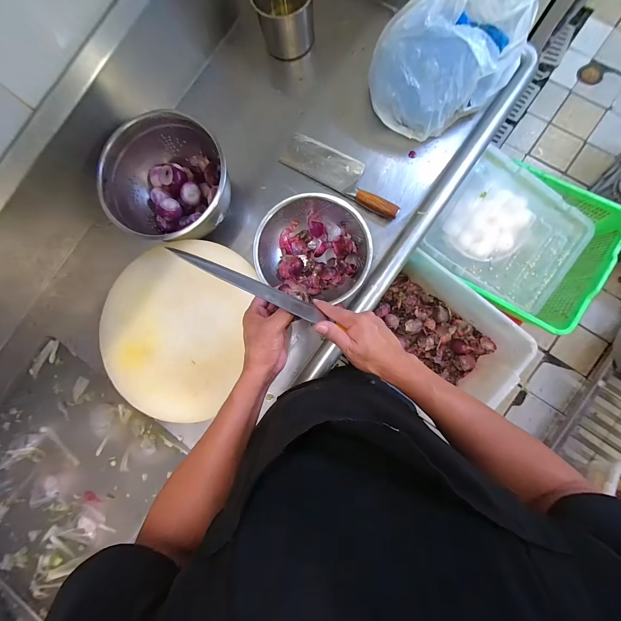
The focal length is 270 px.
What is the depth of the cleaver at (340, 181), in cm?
61.0
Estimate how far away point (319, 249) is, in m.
0.530
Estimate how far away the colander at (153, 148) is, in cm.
55.9
